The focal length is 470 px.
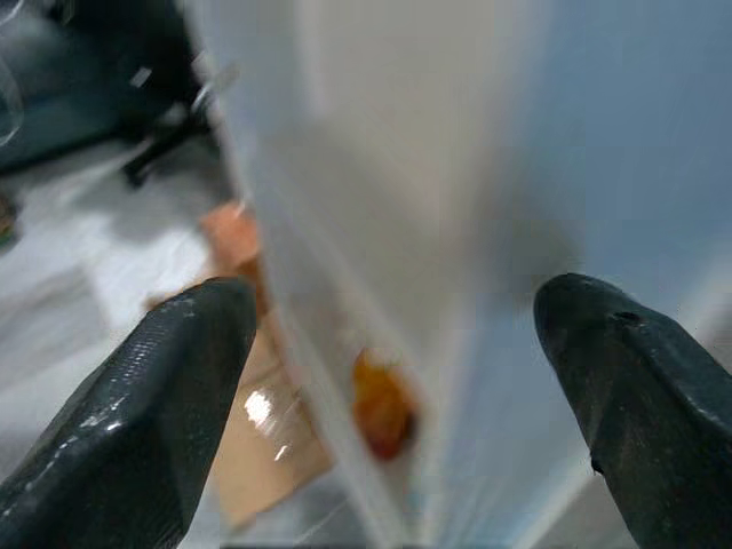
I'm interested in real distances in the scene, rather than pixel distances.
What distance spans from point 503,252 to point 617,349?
3.2cm

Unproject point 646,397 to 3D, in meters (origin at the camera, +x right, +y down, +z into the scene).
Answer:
(0.039, 0.017, 0.064)

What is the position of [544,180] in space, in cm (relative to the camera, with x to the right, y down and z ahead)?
(3.3, -1.7, 8.6)

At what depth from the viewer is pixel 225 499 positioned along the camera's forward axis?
0.799 meters

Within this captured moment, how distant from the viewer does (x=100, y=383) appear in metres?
0.061

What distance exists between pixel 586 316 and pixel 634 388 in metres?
0.017

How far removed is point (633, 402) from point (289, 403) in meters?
0.892

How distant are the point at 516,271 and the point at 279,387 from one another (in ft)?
2.902

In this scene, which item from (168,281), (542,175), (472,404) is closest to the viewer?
(542,175)

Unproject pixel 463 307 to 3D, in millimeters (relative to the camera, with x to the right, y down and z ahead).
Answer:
(22, 8, 107)

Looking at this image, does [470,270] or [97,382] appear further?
[470,270]

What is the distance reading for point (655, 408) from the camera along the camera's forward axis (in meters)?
0.062

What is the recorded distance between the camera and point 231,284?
11.5 centimetres

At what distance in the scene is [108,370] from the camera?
0.209ft

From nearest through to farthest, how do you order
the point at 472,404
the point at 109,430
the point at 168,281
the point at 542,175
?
the point at 109,430 → the point at 542,175 → the point at 472,404 → the point at 168,281

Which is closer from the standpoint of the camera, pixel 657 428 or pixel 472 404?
pixel 657 428

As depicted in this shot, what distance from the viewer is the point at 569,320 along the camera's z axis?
8.5cm

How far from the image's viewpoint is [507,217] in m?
0.092

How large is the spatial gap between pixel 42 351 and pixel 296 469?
629mm

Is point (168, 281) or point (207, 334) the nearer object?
point (207, 334)

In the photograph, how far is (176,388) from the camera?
0.205ft

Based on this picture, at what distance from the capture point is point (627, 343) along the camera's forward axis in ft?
0.224
